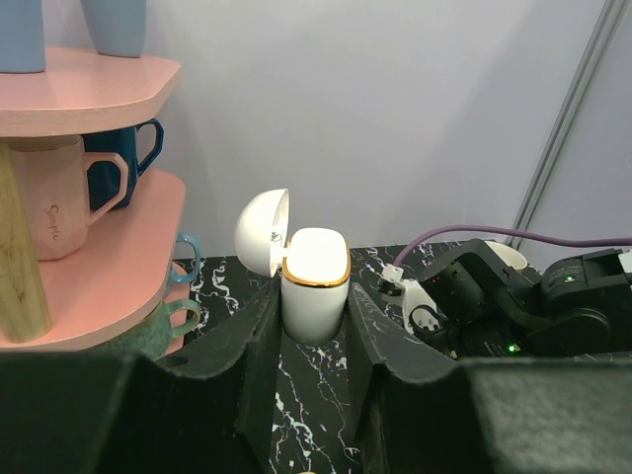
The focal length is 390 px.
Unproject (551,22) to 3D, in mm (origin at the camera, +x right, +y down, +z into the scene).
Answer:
(463, -432, 752)

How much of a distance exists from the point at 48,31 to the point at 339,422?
0.637 metres

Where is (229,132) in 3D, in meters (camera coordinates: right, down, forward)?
(-0.150, -0.185, 0.657)

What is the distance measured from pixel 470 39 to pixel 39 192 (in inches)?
28.98

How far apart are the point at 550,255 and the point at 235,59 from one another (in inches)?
33.20

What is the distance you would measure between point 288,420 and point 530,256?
2.667 feet

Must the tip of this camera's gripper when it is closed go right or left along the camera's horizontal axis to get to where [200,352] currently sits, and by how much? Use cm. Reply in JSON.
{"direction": "left", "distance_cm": 2.2}

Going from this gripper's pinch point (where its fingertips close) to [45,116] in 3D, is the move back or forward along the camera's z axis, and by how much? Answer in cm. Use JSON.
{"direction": "forward", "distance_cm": 6.6}

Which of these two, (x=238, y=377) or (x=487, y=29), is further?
(x=487, y=29)

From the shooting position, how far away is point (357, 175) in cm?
78.6

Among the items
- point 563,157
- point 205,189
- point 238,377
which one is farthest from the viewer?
point 563,157

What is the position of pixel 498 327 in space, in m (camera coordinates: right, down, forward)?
(0.155, 0.074, 0.329)

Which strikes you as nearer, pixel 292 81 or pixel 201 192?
pixel 292 81

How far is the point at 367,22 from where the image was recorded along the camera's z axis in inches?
25.14

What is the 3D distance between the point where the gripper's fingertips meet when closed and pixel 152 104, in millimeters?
218

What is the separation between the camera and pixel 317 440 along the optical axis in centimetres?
44.9

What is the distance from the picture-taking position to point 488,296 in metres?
0.331

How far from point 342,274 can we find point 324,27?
0.615m

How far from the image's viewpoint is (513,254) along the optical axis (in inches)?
32.38

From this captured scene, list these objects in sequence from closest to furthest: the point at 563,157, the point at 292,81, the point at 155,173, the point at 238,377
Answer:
the point at 238,377 → the point at 155,173 → the point at 292,81 → the point at 563,157

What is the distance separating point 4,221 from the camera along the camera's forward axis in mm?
234

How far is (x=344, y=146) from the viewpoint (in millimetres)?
742

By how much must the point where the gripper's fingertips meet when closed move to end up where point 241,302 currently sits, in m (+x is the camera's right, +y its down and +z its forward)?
(-0.127, 0.086, 0.504)

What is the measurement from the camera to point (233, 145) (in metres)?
0.670

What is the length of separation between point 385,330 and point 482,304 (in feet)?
0.889

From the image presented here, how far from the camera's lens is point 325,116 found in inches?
27.51

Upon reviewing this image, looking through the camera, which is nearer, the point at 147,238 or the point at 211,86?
the point at 147,238
